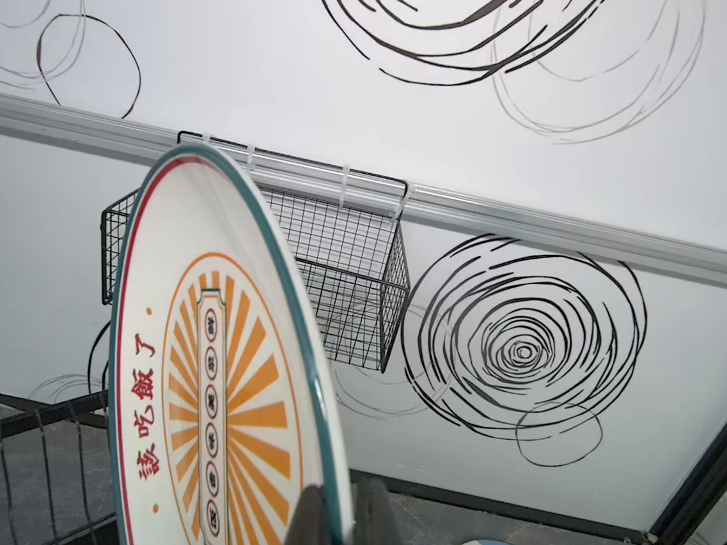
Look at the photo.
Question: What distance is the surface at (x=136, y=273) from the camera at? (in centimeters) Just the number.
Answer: 17.6

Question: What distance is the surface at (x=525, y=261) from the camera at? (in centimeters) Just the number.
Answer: 54.9

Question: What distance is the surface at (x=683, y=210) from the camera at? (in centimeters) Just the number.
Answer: 51.1

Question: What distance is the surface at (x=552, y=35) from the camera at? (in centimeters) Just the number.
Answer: 44.1

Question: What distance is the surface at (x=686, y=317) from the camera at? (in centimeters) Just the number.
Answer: 56.9

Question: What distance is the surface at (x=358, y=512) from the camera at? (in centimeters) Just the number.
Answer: 8.3

